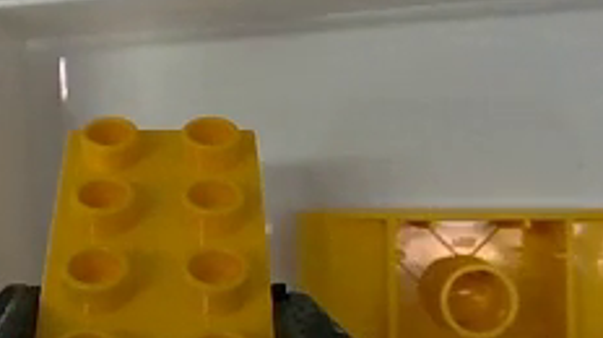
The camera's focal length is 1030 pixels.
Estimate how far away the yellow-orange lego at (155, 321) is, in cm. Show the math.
Actual span ≈ 2.9 cm
Edges: (40, 321), (271, 321)
Span in the image = 271 − 40 = 231 px
Depth = focal length × actual span ÷ span in the image = 1030 × 2.9 ÷ 231 = 12.9 cm
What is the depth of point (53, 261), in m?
0.14
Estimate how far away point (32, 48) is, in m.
0.21
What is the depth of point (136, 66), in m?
0.21
